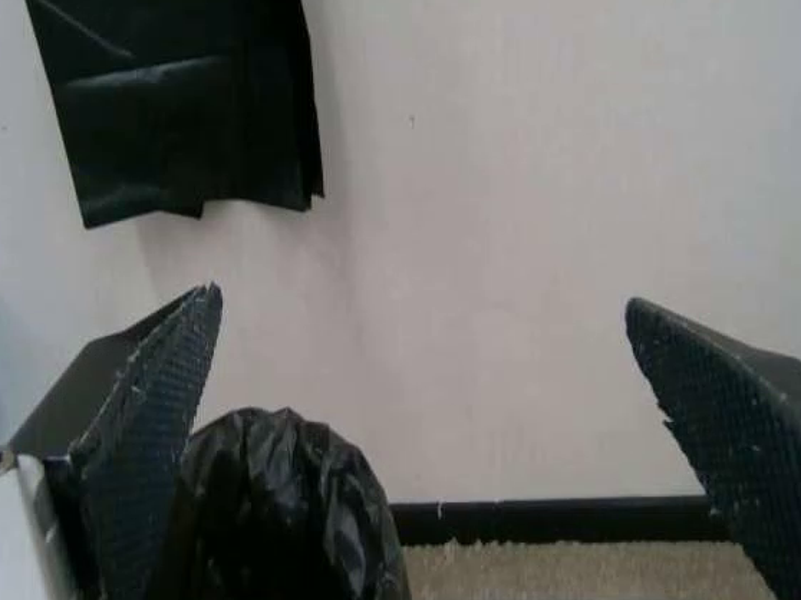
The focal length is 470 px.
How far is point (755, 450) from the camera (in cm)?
7.9
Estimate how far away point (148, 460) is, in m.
0.081
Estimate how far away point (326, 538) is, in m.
0.361
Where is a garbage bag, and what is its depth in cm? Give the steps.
Position in the image: (175, 53)
Edges: (51, 86), (310, 66)
Apparent span = √((310 - 51)² + (86 - 66)²) = 260 px
True span ≈ 26.8 cm
Depth = focal length × true span / apparent span = 470 × 26.8 / 260 = 48.4 cm
